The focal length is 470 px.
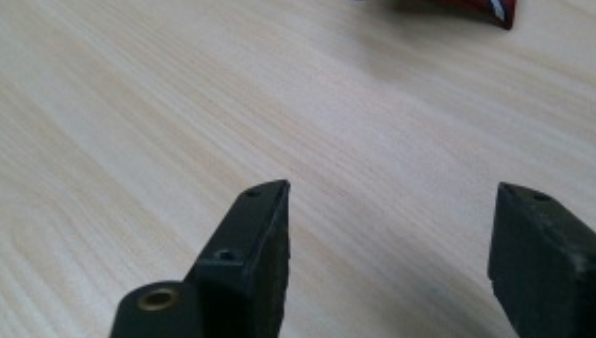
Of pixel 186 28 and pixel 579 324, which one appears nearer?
pixel 579 324

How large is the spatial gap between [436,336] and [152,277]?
91 mm

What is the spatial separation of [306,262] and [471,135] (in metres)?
0.065

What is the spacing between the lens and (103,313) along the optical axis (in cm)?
15.3

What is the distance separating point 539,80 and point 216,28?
124 mm

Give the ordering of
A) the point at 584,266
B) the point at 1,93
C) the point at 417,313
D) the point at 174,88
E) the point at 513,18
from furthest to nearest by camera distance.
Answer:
the point at 1,93, the point at 174,88, the point at 513,18, the point at 417,313, the point at 584,266

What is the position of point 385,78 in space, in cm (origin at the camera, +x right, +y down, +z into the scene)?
(3.1, -3.2, 16.1)

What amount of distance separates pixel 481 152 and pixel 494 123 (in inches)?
0.45

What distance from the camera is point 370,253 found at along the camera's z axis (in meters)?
0.137

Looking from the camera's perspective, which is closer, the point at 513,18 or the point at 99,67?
the point at 513,18

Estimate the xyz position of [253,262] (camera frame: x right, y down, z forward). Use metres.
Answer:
(-0.007, 0.014, 0.072)

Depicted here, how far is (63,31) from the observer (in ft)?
0.710

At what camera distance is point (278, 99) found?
0.170 m

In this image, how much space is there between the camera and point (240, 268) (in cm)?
7.0

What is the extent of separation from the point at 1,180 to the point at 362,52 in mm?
146

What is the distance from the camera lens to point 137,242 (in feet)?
0.529

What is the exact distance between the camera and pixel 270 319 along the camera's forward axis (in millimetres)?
81

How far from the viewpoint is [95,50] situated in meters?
0.206

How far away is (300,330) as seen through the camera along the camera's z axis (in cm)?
13.4

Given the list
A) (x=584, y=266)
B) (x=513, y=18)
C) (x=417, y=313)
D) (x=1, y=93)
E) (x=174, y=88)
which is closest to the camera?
(x=584, y=266)

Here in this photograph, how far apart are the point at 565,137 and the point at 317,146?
0.257 feet

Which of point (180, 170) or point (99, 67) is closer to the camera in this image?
point (180, 170)

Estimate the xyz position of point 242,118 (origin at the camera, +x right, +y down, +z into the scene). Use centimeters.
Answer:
(-1.9, -1.8, 17.1)
